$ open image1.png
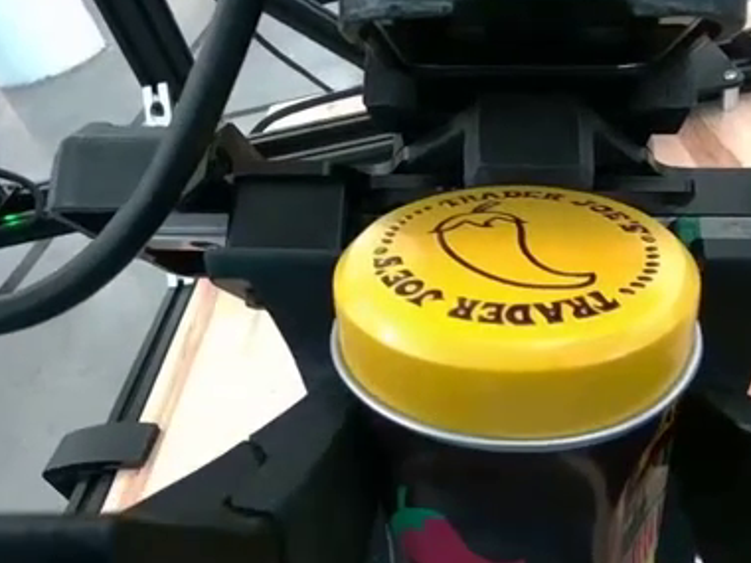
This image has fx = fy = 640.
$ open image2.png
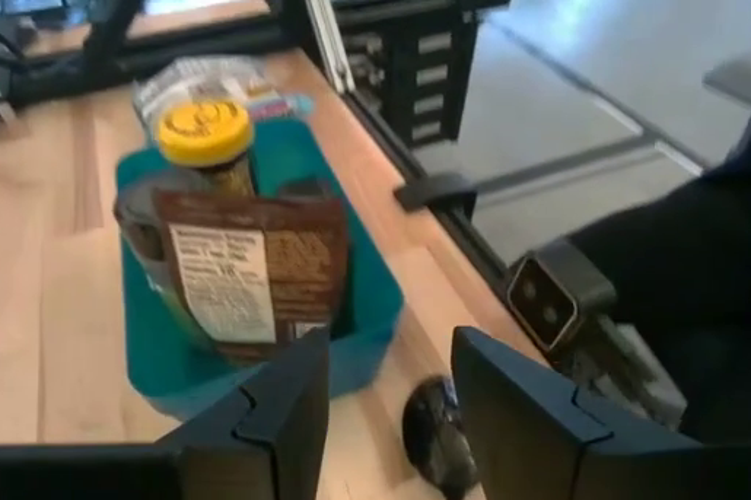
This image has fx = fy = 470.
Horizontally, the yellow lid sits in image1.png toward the right.
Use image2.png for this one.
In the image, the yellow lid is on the left.
